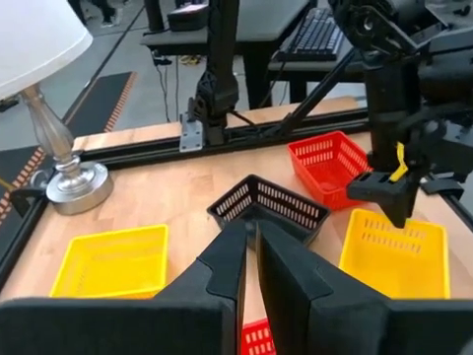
I need the image direction: is the black basket @ [258, 200] up or down from the yellow basket @ [113, 266] in this shot? up
From the camera's view, to reach the yellow basket @ [113, 266], which way must the black basket @ [258, 200] travel horizontally? left
